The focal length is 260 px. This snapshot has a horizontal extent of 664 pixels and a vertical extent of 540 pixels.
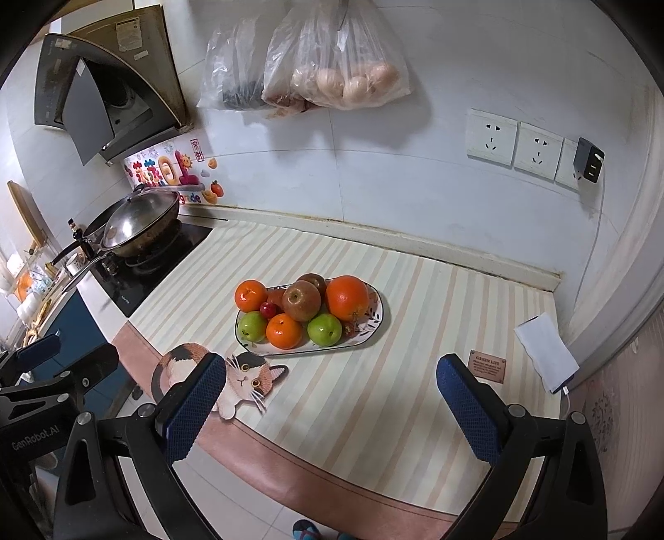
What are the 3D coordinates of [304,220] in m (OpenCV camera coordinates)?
(-0.068, -0.163, 0.665)

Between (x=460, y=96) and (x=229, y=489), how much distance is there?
1499 millimetres

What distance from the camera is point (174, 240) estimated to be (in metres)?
0.69

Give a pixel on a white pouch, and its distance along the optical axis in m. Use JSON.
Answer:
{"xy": [545, 353], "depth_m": 0.334}

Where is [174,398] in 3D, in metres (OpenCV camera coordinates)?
(-0.059, 0.044, 0.077)

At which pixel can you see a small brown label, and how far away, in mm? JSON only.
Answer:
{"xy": [486, 365], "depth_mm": 365}

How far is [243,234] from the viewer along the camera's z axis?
730 millimetres

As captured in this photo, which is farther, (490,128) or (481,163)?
(481,163)

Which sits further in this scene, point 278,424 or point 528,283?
point 528,283

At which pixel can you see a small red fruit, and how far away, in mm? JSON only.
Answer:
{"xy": [269, 309], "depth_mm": 435}

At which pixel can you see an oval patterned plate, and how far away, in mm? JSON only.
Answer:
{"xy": [375, 328], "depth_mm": 426}

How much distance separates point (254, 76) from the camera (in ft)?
1.04

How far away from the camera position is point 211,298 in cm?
56.0

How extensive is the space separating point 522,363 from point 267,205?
0.73 meters

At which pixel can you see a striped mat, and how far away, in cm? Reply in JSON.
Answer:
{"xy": [374, 398], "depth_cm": 36.5}

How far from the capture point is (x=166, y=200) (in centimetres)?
65.0

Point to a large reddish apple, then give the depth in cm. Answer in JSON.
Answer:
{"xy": [302, 300], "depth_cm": 38.8}

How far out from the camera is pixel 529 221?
0.38 meters

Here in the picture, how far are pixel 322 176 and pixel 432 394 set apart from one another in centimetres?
49.6

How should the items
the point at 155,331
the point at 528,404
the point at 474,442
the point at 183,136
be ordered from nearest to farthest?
the point at 474,442, the point at 528,404, the point at 155,331, the point at 183,136

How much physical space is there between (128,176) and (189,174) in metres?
0.65

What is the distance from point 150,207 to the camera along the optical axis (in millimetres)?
600

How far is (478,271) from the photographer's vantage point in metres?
0.52
